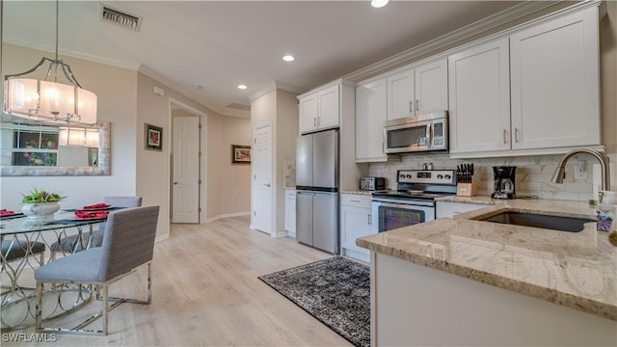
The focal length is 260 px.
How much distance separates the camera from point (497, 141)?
2402 millimetres

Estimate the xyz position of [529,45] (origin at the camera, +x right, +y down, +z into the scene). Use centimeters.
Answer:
(189, -109, 222)

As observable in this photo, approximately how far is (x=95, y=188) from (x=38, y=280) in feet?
6.48

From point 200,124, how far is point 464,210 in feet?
17.3

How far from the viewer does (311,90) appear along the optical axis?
14.2 ft

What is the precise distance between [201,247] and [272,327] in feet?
7.82

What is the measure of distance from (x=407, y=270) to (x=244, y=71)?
389cm

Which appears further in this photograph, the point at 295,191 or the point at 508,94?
the point at 295,191

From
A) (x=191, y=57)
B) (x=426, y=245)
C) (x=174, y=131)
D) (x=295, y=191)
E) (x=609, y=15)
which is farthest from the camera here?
(x=174, y=131)

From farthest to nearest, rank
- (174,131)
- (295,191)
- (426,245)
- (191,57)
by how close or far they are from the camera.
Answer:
(174,131), (295,191), (191,57), (426,245)

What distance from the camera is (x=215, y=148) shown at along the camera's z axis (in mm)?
6070

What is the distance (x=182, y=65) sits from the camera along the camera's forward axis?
12.3 feet

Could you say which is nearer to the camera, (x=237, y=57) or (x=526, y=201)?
(x=526, y=201)

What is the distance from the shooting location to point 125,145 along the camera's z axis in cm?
364

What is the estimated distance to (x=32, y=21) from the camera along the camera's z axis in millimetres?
2684

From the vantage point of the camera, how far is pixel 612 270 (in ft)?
2.03

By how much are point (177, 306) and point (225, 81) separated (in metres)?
3.51

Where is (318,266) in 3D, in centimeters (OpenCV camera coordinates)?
(12, 111, 309)

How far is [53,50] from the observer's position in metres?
3.21

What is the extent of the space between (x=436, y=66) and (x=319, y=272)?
2.60 metres

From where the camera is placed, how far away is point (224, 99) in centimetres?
546

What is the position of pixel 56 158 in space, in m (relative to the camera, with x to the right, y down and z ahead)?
(-3.07, -0.18, 3.15)

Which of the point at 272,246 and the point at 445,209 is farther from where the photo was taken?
the point at 272,246
